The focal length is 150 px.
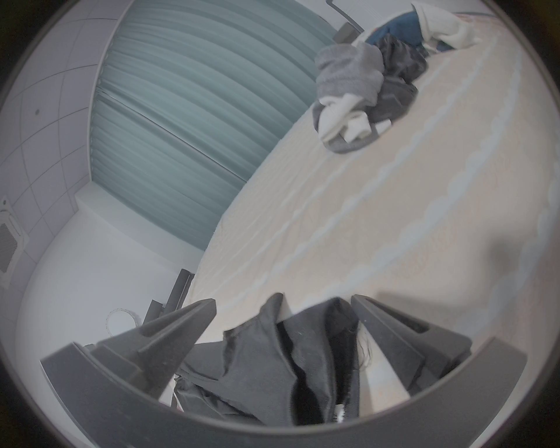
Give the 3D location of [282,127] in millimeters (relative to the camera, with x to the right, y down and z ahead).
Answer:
(22, -885, 1261)

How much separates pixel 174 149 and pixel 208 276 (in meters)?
1.55

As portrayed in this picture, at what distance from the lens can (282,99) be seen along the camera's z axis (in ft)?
3.61

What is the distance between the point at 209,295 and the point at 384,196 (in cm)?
54.2

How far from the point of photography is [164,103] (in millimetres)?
1025

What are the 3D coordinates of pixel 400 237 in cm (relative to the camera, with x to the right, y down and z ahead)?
(9.9, 1.1, 10.4)

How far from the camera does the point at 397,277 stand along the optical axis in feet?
0.30

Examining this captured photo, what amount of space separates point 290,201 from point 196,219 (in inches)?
82.76

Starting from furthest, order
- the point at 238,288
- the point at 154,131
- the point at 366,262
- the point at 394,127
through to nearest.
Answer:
1. the point at 154,131
2. the point at 238,288
3. the point at 394,127
4. the point at 366,262

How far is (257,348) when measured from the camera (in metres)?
0.15

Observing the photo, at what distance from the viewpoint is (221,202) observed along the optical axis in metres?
1.82

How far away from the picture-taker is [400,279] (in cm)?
8.9

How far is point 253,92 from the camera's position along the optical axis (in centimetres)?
106.5

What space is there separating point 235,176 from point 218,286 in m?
1.41

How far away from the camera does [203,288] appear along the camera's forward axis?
1.900 feet

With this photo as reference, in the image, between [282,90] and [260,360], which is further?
[282,90]

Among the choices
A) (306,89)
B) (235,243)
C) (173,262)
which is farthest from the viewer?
(173,262)

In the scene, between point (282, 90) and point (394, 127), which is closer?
point (394, 127)

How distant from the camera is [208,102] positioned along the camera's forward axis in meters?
1.09

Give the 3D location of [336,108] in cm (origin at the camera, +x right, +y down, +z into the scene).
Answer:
(8.3, -16.8, 18.1)

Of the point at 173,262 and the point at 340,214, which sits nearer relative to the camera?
the point at 340,214

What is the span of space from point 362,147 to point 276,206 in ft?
0.75

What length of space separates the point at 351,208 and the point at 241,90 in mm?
1520
